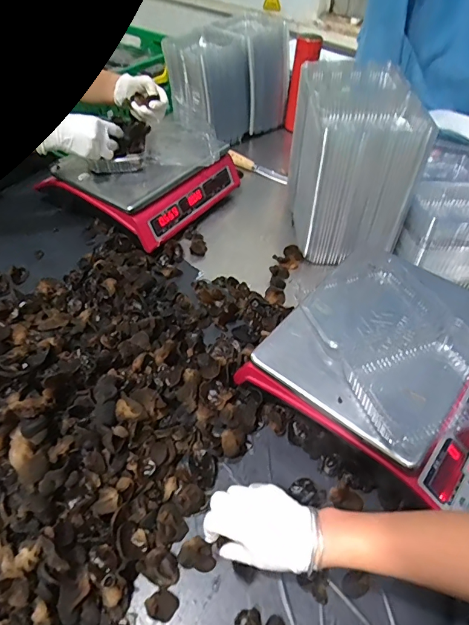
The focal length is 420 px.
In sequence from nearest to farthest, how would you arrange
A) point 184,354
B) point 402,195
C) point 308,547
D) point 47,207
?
point 308,547 → point 184,354 → point 402,195 → point 47,207

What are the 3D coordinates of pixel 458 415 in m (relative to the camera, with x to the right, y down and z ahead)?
(0.246, 0.113, 0.458)

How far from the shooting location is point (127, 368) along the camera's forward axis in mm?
569

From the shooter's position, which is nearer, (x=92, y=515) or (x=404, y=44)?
(x=92, y=515)

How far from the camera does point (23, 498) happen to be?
1.441 feet

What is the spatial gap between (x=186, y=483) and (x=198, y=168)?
59.6 centimetres

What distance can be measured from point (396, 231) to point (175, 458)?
0.536 meters

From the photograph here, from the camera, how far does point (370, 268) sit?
624mm

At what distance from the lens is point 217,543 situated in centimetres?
46.4

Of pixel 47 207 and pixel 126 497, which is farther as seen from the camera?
pixel 47 207

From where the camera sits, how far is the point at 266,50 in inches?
40.91

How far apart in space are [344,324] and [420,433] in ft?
0.525

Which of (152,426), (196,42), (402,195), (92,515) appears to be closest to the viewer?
(92,515)

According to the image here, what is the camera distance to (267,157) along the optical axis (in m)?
1.239

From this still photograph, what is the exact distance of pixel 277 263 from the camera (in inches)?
30.35

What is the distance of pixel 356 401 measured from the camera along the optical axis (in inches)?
18.67

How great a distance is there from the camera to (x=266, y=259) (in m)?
0.790

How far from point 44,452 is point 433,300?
0.512 meters

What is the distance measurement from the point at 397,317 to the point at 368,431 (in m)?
0.173

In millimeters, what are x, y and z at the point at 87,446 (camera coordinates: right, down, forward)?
(-168, 153, 477)

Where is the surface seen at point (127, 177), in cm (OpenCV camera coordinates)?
(-20.8, -26.3, 81.3)

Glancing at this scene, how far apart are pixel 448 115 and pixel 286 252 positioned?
72.3 cm

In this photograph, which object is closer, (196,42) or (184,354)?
(184,354)
